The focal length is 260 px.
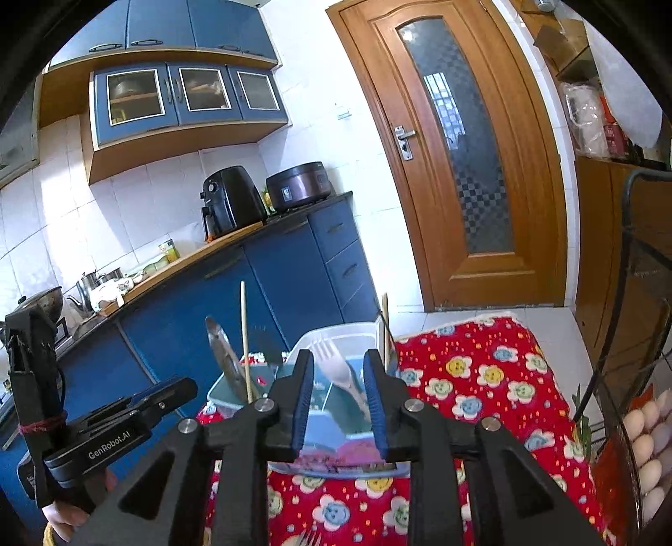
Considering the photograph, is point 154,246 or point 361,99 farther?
point 361,99

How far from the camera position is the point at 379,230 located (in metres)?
1.401

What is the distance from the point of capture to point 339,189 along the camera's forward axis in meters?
1.386

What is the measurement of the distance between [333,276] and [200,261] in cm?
68.2

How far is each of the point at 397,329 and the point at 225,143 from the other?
58.09 inches

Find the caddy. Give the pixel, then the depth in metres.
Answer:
[234,390], 0.263 metres

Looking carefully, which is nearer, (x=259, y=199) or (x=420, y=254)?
(x=259, y=199)

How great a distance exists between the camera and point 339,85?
1052mm

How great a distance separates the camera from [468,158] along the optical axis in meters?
0.982

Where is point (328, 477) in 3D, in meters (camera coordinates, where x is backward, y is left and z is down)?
(-0.231, 0.010, 0.205)

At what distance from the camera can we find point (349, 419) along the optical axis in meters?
0.233

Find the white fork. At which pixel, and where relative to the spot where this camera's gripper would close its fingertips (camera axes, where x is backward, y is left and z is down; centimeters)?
[336, 364], offset (-10.1, 0.2, 3.0)

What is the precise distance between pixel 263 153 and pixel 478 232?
138.0 cm

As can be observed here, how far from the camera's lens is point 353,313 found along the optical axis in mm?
1374

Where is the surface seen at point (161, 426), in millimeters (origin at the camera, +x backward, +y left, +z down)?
(-512, 478, 366)

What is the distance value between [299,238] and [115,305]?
749 mm

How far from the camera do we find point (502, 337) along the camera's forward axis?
0.337m

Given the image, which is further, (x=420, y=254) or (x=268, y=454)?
(x=420, y=254)

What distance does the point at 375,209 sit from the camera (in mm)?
1351
